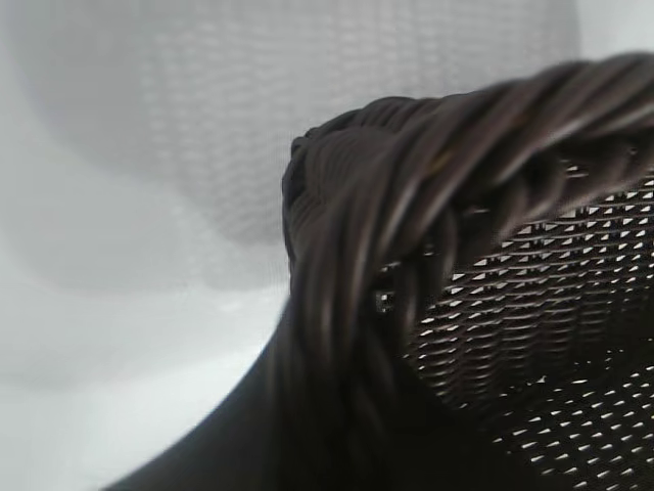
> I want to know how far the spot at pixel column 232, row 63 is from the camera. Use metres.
0.241 metres
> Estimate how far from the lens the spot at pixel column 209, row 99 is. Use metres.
0.241 metres
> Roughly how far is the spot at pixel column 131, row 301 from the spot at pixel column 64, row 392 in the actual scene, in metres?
0.051 metres
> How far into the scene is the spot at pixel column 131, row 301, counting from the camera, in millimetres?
247 millimetres
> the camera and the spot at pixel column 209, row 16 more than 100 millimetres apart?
Yes
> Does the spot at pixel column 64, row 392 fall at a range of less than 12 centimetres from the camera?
No
